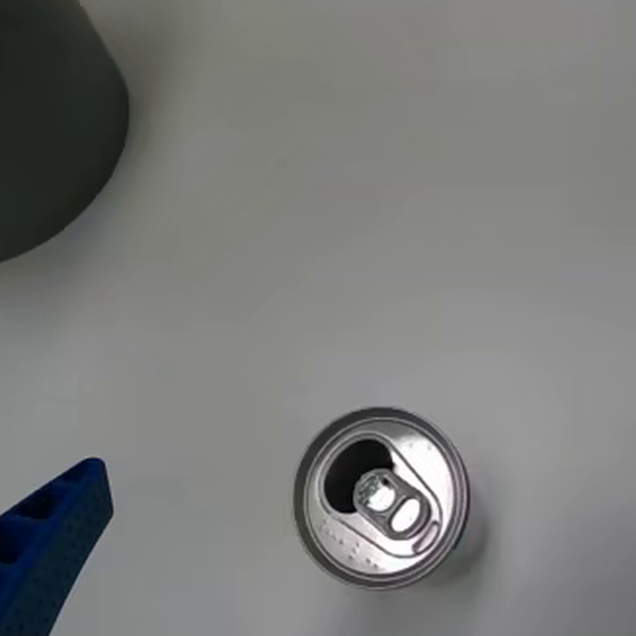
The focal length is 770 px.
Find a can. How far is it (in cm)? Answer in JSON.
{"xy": [369, 496], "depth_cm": 22.7}
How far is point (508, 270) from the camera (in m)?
0.359
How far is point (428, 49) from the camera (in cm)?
41.3
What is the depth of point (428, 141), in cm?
39.2
